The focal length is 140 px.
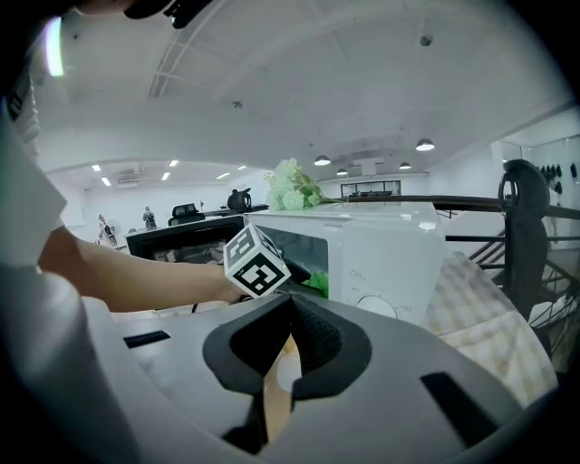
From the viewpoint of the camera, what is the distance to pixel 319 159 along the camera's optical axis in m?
4.023

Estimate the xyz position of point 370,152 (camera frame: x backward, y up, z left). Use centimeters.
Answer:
(-484.1, 310.8, -326.0)

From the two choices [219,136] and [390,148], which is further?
[390,148]

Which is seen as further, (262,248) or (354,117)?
(354,117)

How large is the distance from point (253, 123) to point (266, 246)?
12.706 feet

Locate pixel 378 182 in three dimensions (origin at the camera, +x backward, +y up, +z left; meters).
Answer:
(-6.249, 2.319, -4.491)

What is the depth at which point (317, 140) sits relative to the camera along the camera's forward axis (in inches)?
167.80

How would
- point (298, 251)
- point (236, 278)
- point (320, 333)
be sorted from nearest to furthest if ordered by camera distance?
point (320, 333) < point (236, 278) < point (298, 251)

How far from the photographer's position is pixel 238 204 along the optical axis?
1027 millimetres

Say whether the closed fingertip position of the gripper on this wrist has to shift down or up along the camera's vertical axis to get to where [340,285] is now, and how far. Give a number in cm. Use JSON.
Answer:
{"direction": "down", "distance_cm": 2.7}

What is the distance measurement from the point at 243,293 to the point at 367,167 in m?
6.802

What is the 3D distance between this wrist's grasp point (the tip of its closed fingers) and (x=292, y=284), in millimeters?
132

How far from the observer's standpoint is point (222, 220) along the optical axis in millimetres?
373

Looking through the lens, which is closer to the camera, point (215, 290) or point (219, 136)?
point (215, 290)

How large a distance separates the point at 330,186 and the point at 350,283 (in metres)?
8.251

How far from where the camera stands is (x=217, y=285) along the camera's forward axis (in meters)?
0.193

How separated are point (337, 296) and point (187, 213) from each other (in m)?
2.111

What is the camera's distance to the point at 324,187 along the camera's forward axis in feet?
25.755

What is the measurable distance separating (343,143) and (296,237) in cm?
537.1

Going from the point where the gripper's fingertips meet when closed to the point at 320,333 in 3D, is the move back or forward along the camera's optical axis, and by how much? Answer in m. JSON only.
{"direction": "back", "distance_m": 0.037}

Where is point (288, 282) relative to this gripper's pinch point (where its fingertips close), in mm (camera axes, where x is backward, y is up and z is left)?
(-121, -43, -1)

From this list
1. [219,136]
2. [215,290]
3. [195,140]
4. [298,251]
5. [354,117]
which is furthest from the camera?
[354,117]

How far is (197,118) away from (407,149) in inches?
264.06

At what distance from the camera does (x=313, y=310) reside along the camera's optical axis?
3.05 inches

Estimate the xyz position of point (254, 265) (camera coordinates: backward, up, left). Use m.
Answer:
(-0.172, -0.050, 0.049)

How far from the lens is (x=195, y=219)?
5.447ft

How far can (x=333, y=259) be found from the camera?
17.7cm
